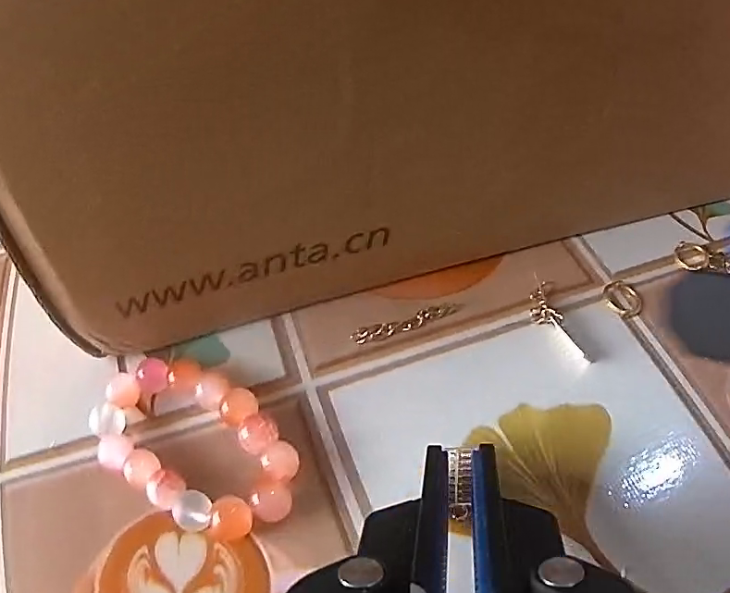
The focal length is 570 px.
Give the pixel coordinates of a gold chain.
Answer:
(407, 325)

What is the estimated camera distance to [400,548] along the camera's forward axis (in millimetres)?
85

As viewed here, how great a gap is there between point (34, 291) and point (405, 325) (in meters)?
0.10

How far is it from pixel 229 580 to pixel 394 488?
0.148 feet

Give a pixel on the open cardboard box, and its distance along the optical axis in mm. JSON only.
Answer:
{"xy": [401, 105], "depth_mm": 123}

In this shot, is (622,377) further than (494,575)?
Yes

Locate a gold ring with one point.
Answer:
[620,296]

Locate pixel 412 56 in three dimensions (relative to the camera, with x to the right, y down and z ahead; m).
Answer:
(0.009, -0.051, 0.114)

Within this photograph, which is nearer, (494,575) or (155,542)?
(494,575)

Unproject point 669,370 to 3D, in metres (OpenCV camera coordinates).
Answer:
(0.086, 0.021, 0.144)

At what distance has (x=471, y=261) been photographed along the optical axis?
175 millimetres

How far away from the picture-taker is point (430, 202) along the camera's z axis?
0.15 m

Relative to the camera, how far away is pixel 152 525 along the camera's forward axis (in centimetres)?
12.5

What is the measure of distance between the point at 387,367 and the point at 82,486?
90 millimetres

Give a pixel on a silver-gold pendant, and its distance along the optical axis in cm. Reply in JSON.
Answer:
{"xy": [555, 319], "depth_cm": 15.9}

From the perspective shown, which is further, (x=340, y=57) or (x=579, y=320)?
(x=579, y=320)

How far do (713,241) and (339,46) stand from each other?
0.15 m

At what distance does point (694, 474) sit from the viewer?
0.12m

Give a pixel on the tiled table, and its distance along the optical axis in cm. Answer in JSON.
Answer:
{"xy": [686, 475], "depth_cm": 12.3}

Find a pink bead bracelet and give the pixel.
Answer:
(196, 438)

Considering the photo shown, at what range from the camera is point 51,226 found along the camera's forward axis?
0.12 metres

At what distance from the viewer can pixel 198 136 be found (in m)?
0.11

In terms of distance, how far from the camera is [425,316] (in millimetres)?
162
